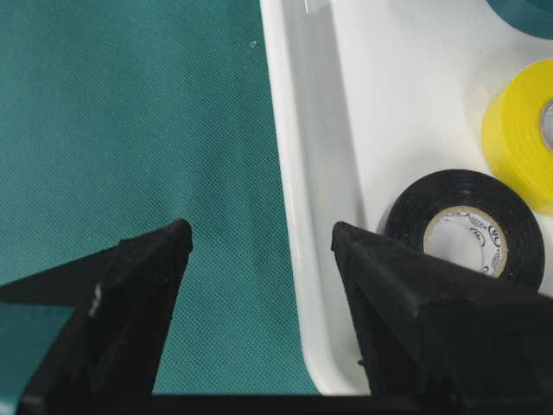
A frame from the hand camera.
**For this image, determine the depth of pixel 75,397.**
The depth is 8.1 cm.

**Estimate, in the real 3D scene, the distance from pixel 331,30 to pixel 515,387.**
~23.8 cm

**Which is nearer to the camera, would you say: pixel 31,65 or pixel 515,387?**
Pixel 515,387, by the look of it.

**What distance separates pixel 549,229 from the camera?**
Roughly 26.5 cm from the viewpoint.

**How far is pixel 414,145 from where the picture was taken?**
Depth: 27.2 cm.

